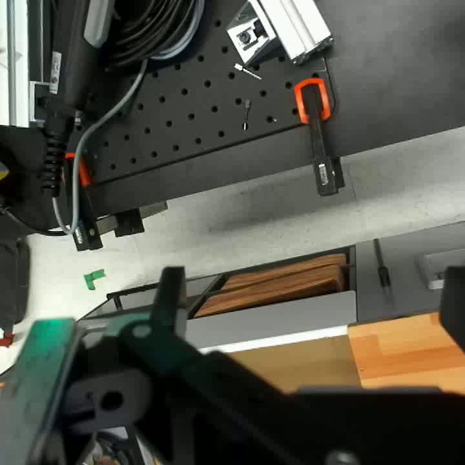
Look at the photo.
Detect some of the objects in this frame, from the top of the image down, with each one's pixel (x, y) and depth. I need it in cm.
- black cable bundle: [141, 37], 47.8 cm
- orange and black clamp: [313, 101], 44.5 cm
- orange and black clamp: [86, 237], 58.0 cm

